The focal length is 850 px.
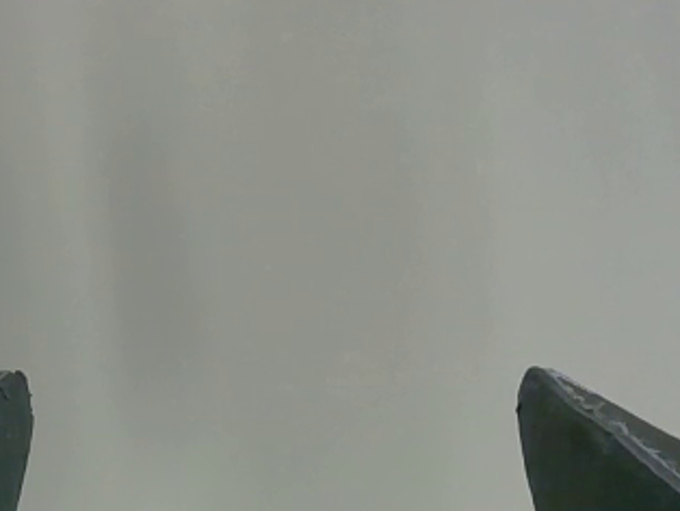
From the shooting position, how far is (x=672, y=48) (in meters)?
0.46

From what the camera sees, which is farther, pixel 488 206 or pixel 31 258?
pixel 488 206

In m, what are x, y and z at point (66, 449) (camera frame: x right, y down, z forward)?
(-0.103, 0.073, 0.309)

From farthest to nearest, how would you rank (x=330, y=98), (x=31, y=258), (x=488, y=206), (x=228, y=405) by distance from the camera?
(x=488, y=206)
(x=330, y=98)
(x=228, y=405)
(x=31, y=258)

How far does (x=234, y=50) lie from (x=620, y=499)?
287 millimetres

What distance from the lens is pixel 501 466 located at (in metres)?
0.39

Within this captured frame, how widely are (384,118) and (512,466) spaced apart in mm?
168

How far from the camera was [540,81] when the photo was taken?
42.5 centimetres

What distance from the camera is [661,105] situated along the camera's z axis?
457 mm

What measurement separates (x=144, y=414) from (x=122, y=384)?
0.01 meters

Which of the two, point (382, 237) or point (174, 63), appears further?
point (382, 237)

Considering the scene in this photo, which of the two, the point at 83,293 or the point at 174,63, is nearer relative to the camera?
the point at 83,293

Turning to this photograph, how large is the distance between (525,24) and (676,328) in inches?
6.75

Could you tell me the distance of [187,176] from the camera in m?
0.34

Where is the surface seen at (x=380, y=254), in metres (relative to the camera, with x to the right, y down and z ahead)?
(0.017, 0.000, 0.376)

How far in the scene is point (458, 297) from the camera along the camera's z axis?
0.39m

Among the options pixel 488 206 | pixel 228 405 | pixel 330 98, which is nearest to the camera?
pixel 228 405

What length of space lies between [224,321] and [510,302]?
0.14 m

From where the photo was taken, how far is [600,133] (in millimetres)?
438

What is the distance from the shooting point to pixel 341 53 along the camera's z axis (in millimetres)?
378

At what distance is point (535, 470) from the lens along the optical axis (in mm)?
141

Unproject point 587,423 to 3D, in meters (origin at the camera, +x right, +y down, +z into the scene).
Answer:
(0.034, 0.023, 0.119)
